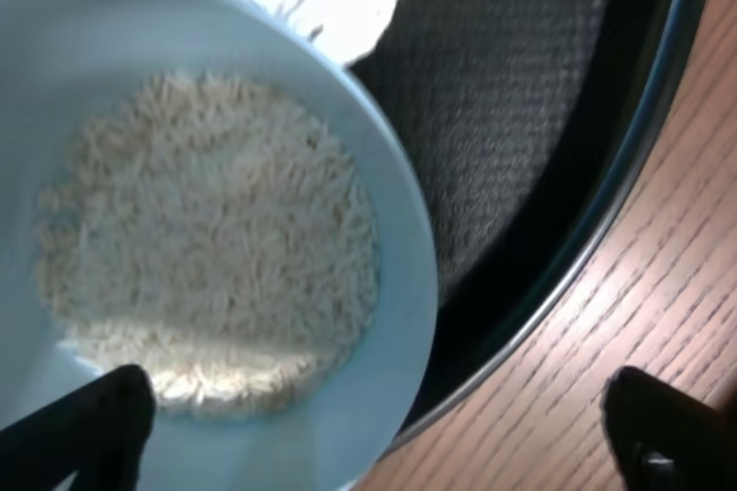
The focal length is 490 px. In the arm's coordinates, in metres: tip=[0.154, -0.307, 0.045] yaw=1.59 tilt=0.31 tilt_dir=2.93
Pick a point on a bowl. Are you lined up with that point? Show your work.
Bowl: pixel (32, 46)
Spot straight below the gripper: (372, 349)
Offset right in the image ≈ -0.070 m
Offset up in the image ≈ 0.066 m
Image right, in the arm's axes = (cos(yaw), sin(yaw)) = (cos(1.59), sin(1.59)) = (-0.019, 1.000)
Image up, in the arm's axes = (-sin(yaw), cos(yaw)) = (-1.000, -0.019)
Move = offset right × image right + offset up × image up = -0.070 × (-0.019, 1.000) + 0.066 × (-1.000, -0.019) = (-0.065, -0.071) m
Target = tip + move = (0.154, -0.307) + (-0.065, -0.071) = (0.089, -0.378) m
Distance to move = √((-0.065)² + (-0.071)²) = 0.096 m
Lined up (within 0.02 m)? 0.096 ≥ 0.02, so no
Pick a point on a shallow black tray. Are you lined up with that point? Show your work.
Shallow black tray: pixel (524, 65)
Spot straight below the gripper: (372, 349)
Offset right in the image ≈ 0.043 m
Offset up in the image ≈ 0.069 m
Image right, in the arm's axes = (cos(yaw), sin(yaw)) = (cos(1.59), sin(1.59)) = (-0.019, 1.000)
Image up, in the arm's axes = (-sin(yaw), cos(yaw)) = (-1.000, -0.019)
Move = offset right × image right + offset up × image up = 0.043 × (-0.019, 1.000) + 0.069 × (-1.000, -0.019) = (-0.070, 0.042) m
Target = tip + move = (0.154, -0.307) + (-0.070, 0.042) = (0.084, -0.265) m
Distance to move = √((-0.070)² + 0.042²) = 0.082 m
Lined up (within 0.02 m)? 0.082 ≥ 0.02, so no
